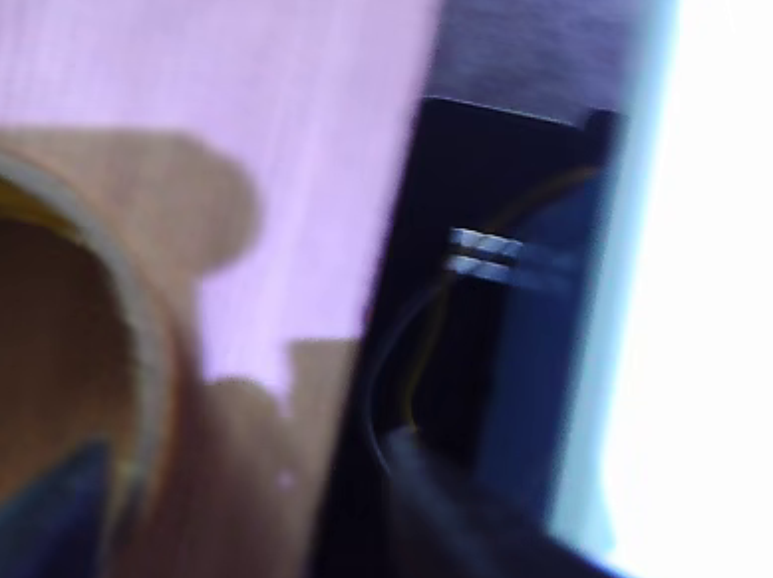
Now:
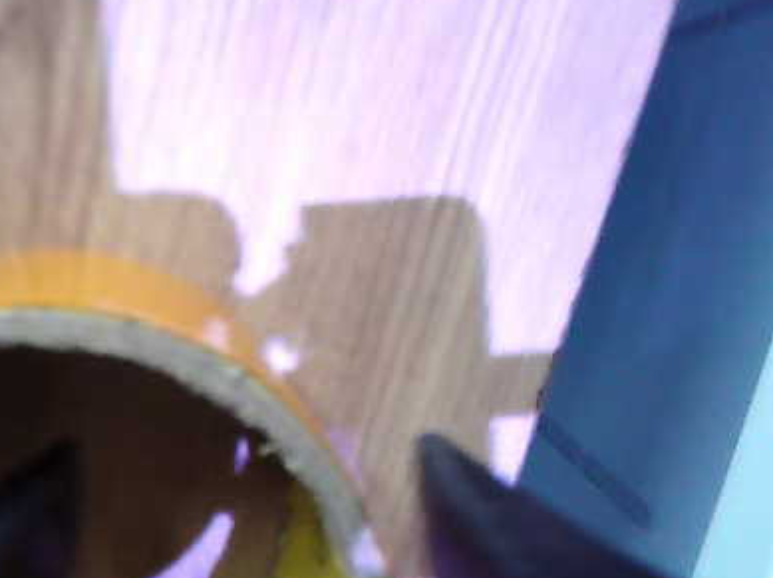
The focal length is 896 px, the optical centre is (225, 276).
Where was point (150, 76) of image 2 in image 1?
[59, 75]
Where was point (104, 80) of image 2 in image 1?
[27, 78]
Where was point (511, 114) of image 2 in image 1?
[322, 95]
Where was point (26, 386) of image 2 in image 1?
out of view
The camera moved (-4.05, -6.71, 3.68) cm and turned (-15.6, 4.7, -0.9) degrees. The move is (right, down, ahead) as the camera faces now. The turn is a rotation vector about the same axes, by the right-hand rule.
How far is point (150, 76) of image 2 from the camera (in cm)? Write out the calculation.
Same point in image 1: (59, 75)
Lens distortion: small
Corrected for the turn = (59, 75) rotated by (15.6, -4.7, 0.9) degrees = (-36, -217)
Disparity in y = -217 − 76 = -293 px
Pixels from centre = -217 − 276 = -493 px
Depth = (focal length × move down − pixels from centre × move ahead) ÷ disparity = (896 × (-6.71) − (-493) × 3.68) ÷ (-293) = (-6012.16 − (-1814.24)) ÷ (-293) = -4197.92 ÷ (-293) = 14.3 cm
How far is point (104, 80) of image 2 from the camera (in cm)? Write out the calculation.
Same point in image 1: (27, 78)
Lens distortion: small
Corrected for the turn = (27, 78) rotated by (15.6, -4.7, 0.9) degrees = (-73, -215)
Disparity in y = -215 − 80 = -295 px
Pixels from centre = -215 − 276 = -491 px
Depth = (focal length × move down − pixels from centre × move ahead) ÷ disparity = (896 × (-6.71) − (-491) × 3.68) ÷ (-295) = (-6012.16 − (-1806.88)) ÷ (-295) = -4205.28 ÷ (-295) = 14.3 cm
